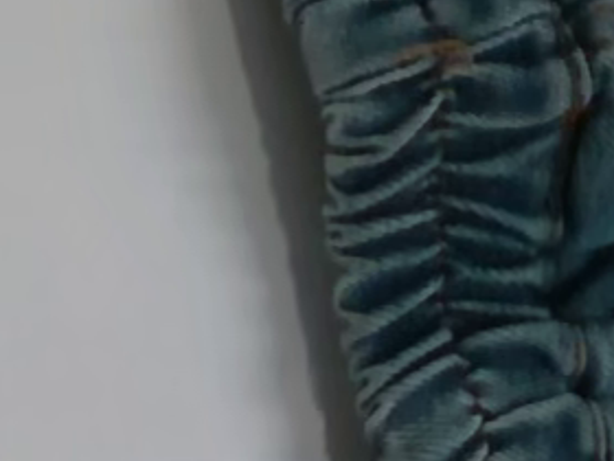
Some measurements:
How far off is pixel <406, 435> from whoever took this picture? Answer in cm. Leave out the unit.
20.1
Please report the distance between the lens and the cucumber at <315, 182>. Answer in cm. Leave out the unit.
Cucumber not visible.
